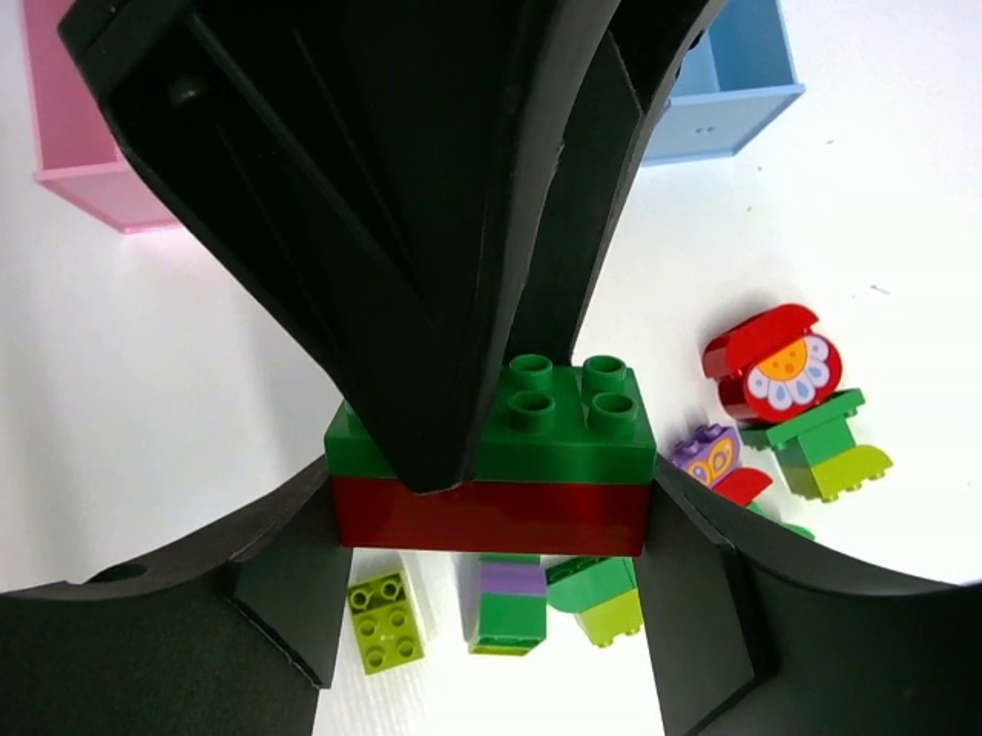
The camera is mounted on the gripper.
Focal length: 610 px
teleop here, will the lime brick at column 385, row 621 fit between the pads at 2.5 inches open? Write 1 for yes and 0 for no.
1

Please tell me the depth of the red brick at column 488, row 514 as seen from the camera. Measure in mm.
122

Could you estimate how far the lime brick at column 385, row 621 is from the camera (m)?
0.312

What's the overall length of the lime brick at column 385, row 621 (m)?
0.048

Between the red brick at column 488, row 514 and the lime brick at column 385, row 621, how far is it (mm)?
223

